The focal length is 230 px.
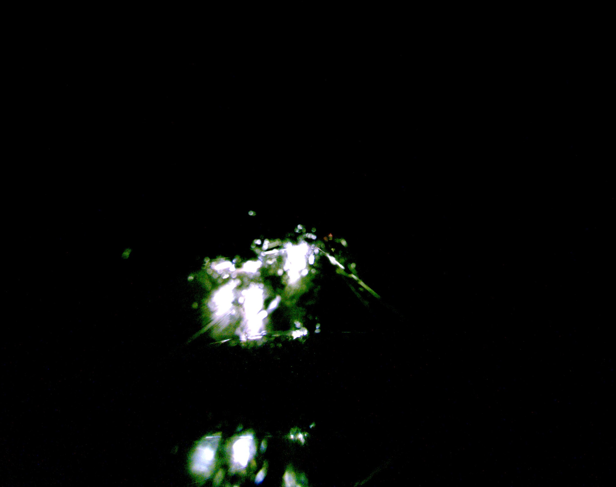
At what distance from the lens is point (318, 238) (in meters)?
44.8

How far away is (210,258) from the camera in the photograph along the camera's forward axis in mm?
13755

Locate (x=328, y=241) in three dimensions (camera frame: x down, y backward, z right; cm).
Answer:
(-23, -4474, 322)

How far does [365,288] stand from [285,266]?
28.6ft

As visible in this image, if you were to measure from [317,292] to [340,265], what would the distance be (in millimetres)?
8496

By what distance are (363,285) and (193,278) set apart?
788cm

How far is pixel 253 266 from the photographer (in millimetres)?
10886

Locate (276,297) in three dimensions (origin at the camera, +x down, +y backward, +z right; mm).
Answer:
(1581, -6679, -1047)

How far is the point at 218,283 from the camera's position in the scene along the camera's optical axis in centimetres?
931

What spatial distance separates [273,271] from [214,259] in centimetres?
426

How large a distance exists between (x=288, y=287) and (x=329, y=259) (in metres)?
13.4

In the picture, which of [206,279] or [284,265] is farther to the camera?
[284,265]

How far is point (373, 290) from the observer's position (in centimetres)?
697

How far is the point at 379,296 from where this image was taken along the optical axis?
621cm

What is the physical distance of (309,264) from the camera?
17.3 metres

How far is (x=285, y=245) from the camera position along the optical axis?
170ft

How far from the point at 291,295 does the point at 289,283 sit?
1.96 metres

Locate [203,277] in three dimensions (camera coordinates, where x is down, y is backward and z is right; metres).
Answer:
(1.71, -11.21, -5.28)

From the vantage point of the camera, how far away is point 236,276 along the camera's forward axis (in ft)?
35.5
